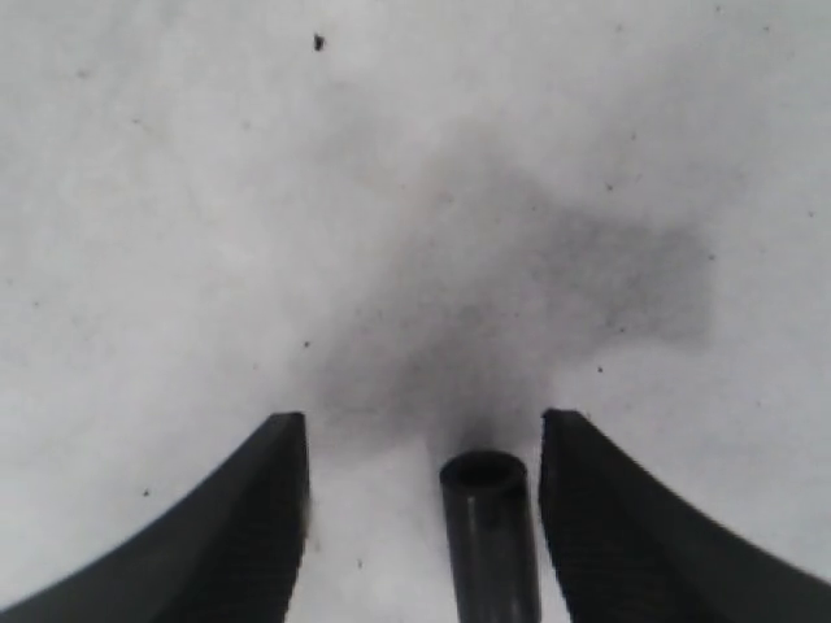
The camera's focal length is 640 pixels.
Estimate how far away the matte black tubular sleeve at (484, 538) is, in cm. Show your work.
True size: about 1.7 cm
Opposite edges: (448, 543), (532, 533)
Size in the image = sqrt((532 - 448)^2 + (543 - 533)^2) = 85 px
Depth = focal length * true size / size in the image = 640 * 1.7 / 85 = 12.8 cm
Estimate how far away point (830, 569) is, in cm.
14.8
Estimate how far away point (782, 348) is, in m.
0.137
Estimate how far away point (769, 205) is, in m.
0.130
